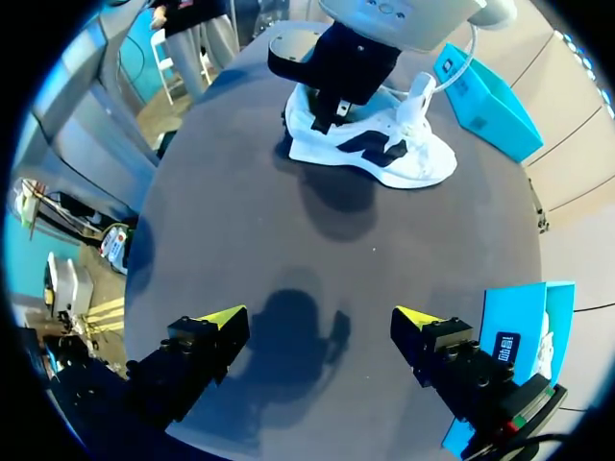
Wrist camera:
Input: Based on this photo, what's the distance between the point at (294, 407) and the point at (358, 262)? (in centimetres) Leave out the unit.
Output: 23.5
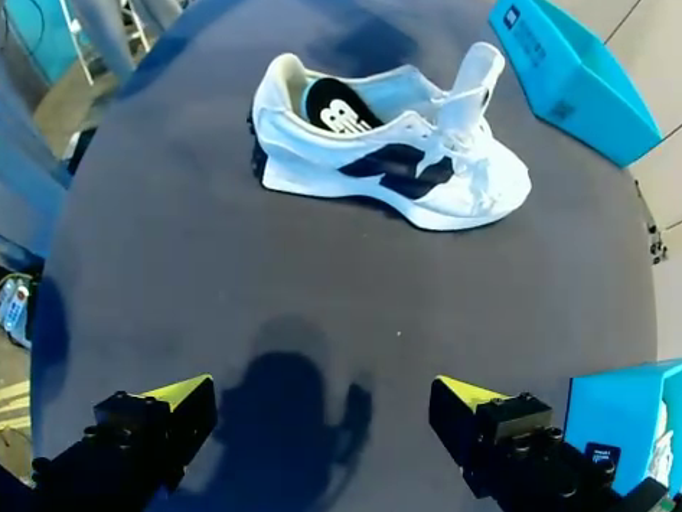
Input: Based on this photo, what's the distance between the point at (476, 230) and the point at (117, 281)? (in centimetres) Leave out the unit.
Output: 37.6
